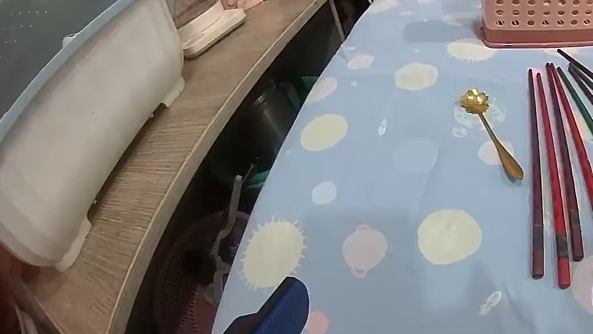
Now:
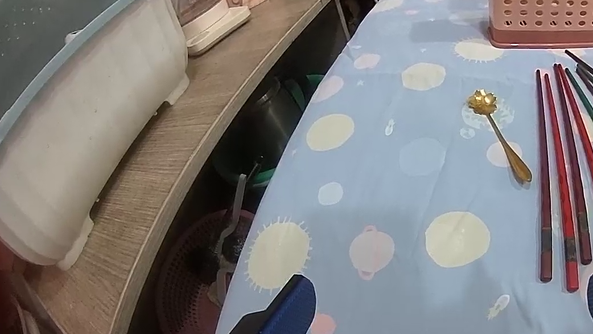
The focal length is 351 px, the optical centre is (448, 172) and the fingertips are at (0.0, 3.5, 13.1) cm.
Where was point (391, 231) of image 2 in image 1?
[384, 229]
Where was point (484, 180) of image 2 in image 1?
[476, 178]
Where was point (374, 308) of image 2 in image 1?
[367, 306]
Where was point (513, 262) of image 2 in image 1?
[505, 259]
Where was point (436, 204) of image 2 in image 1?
[429, 202]
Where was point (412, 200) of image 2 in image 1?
[404, 199]
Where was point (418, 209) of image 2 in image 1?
[410, 207]
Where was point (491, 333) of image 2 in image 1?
[484, 330]
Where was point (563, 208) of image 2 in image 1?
[555, 205]
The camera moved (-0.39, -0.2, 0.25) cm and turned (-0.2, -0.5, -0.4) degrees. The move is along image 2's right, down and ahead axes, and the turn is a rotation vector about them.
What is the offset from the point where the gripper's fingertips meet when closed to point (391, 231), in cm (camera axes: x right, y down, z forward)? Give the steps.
Same point in image 1: (384, 229)
Lens distortion: small
Without the rotation = (384, 229) rotated by (0.2, 0.5, 0.4) degrees = (387, 227)
Parallax in x = 387 - 391 = -4 px, too small to triangulate
Depth by eye ≈ 26.2 cm
Right of the camera = (x - centre x) * depth / focal length = (391 - 448) * 26.2 / 351 = -4.3 cm
Down from the camera = (y - centre y) * depth / focal length = (231 - 172) * 26.2 / 351 = 4.4 cm
From the fingertips = (right, down, depth) - fingertips = (-4.3, 4.4, 26.2) - (0.0, 3.5, 13.1) = (-4.3, 0.9, 13.1) cm
Would the fingertips close on that exact spot? no
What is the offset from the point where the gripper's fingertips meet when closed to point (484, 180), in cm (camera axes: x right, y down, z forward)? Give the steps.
Same point in image 1: (476, 178)
Lens distortion: small
Without the rotation = (476, 178) rotated by (0.2, 0.5, 0.4) degrees = (479, 177)
Parallax in x = 479 - 484 = -5 px, too small to triangulate
Depth by eye ≈ 28.4 cm
Right of the camera = (x - centre x) * depth / focal length = (484 - 448) * 28.4 / 351 = 2.9 cm
Down from the camera = (y - centre y) * depth / focal length = (180 - 172) * 28.4 / 351 = 0.6 cm
From the fingertips = (right, down, depth) - fingertips = (2.9, 0.6, 28.4) - (0.0, 3.5, 13.1) = (2.9, -2.9, 15.3) cm
Would the fingertips close on that exact spot? no
